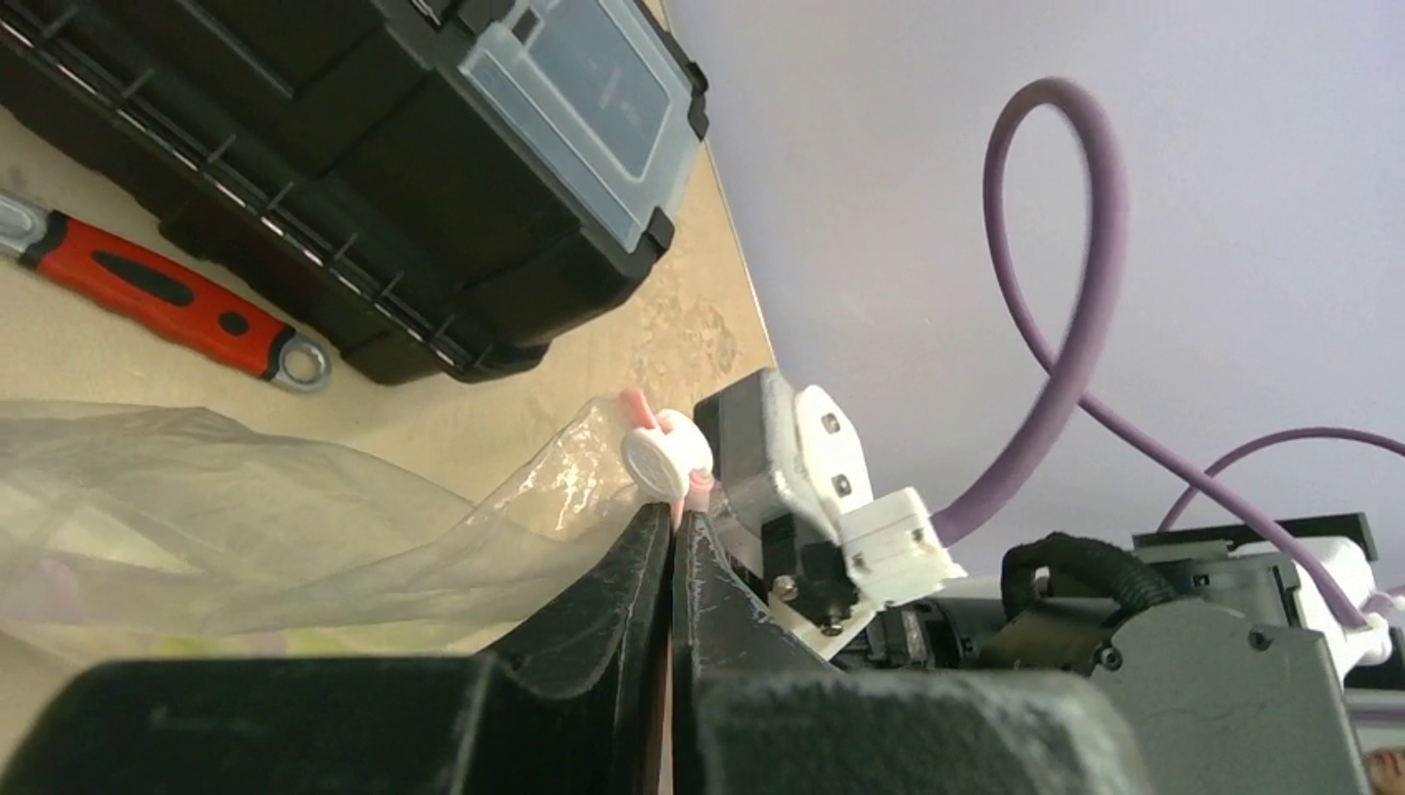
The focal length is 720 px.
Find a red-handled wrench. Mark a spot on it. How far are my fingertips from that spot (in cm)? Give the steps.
Where the fingertips would meet: pixel (676, 519), depth ≈ 14.8 cm
Red-handled wrench: pixel (133, 282), depth ≈ 32.9 cm
Ahead = object depth − fingertip depth = 32.9 − 14.8 = 18.1 cm
Right of the fingertips ≈ -26.2 cm
Down from the fingertips ≈ -8.0 cm
Total distance = √(ahead² + right² + down²) = √(18.1² + (-26.2)² + (-8.0)²) = 32.8 cm
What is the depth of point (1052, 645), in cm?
18.9
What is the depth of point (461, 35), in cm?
27.0
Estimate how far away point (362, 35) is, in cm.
24.7
